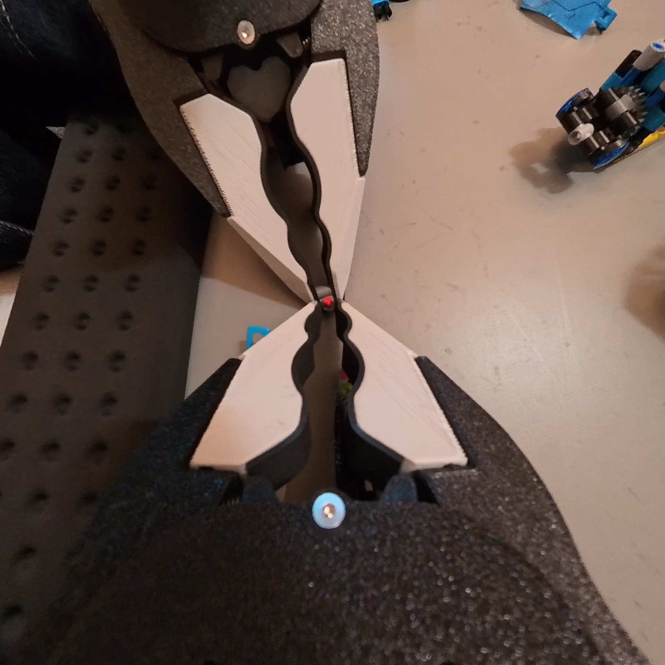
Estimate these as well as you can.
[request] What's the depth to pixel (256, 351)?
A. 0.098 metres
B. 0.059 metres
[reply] A. 0.098 metres
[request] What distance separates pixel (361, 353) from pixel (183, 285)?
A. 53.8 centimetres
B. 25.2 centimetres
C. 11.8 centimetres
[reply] C. 11.8 centimetres
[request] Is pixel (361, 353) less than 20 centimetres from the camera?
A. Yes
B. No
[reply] A. Yes
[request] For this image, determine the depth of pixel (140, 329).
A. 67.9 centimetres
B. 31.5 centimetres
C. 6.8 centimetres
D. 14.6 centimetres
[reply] D. 14.6 centimetres
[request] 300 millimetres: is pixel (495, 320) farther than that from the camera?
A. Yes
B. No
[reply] B. No
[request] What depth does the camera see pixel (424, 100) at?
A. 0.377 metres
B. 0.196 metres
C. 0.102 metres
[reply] B. 0.196 metres
